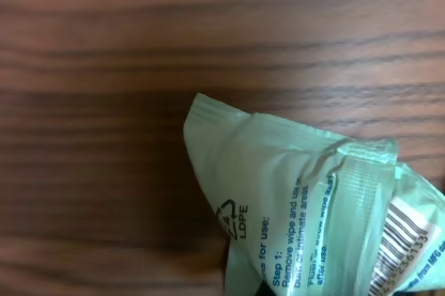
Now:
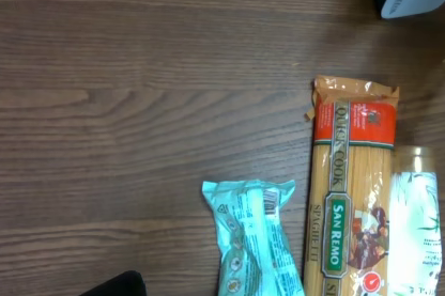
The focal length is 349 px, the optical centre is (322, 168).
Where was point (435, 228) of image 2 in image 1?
out of view
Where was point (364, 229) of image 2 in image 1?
out of view
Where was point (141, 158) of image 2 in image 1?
[102, 45]
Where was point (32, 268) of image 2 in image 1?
out of view
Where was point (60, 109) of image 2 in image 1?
out of view
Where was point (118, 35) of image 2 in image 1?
out of view
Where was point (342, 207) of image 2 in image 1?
out of view
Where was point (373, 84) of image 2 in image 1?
out of view
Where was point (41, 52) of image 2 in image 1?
out of view
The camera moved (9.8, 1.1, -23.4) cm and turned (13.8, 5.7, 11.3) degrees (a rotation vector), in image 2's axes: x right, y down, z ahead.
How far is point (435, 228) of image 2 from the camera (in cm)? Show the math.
In image 1: out of view, so can't triangulate
Depth ≈ 35.6 cm
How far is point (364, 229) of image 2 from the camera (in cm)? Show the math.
In image 1: out of view, so can't triangulate
Depth ≈ 33.1 cm
